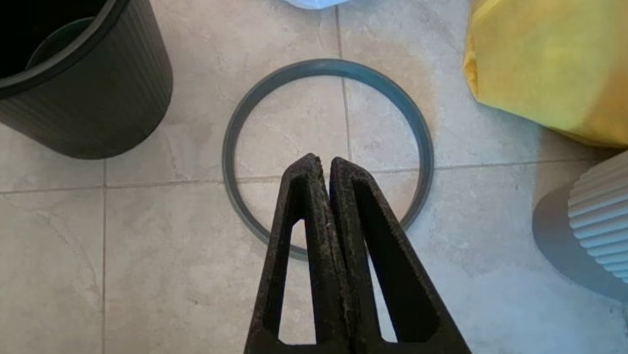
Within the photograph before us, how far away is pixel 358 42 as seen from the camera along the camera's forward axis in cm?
71.4

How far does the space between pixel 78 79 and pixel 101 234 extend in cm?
25.6

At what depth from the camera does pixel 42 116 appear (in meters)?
0.488

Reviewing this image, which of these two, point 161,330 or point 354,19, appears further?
point 354,19

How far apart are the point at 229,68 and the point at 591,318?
536 mm

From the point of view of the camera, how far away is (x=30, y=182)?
2.171 feet

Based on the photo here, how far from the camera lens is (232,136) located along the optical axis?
67.5cm

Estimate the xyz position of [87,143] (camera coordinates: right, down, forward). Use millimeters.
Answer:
(-256, -37, 600)

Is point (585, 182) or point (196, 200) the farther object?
point (196, 200)

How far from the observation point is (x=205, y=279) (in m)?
0.638

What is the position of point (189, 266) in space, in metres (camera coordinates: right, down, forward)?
(-0.150, 0.108, 0.641)

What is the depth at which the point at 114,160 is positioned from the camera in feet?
2.208

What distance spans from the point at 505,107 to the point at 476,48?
80 millimetres

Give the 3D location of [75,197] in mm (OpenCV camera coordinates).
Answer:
(-299, 25, 659)

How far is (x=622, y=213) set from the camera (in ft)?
1.586

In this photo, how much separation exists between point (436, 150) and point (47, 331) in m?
0.517

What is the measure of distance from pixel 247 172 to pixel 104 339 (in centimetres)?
26.0

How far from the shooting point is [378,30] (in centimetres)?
71.8

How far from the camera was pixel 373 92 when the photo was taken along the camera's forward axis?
27.55 inches

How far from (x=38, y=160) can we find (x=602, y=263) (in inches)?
25.91

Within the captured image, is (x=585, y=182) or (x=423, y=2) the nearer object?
(x=585, y=182)
